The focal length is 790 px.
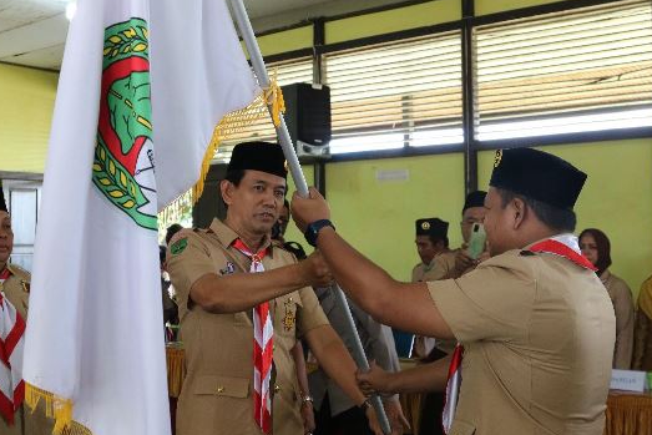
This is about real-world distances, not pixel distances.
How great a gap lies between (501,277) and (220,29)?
36.1 inches

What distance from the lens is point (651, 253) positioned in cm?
602

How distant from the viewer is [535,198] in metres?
1.98

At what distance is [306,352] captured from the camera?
4220 millimetres

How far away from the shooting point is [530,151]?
2.01 m

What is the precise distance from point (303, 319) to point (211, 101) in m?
0.97

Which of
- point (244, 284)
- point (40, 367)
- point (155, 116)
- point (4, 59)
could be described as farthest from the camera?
point (4, 59)

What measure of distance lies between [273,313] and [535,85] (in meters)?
4.72

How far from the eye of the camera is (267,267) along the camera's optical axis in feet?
8.63

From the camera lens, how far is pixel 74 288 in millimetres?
1484

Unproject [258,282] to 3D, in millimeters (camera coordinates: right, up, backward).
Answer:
(-186, -179, -2176)

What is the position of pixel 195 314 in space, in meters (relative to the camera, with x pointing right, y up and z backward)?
(-0.40, -0.30, -2.40)

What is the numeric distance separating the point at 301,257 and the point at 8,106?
7265mm

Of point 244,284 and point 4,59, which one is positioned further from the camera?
point 4,59

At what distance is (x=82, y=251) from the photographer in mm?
1523

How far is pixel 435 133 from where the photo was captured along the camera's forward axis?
7.20m

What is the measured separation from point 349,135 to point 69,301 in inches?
253

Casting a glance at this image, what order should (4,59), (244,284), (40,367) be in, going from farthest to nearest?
(4,59) → (244,284) → (40,367)

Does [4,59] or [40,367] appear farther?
[4,59]

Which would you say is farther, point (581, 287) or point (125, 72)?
point (581, 287)

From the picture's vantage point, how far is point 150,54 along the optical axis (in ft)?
5.72

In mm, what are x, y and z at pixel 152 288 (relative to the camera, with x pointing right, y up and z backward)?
(-344, -141, -1560)

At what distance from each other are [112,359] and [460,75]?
5907mm
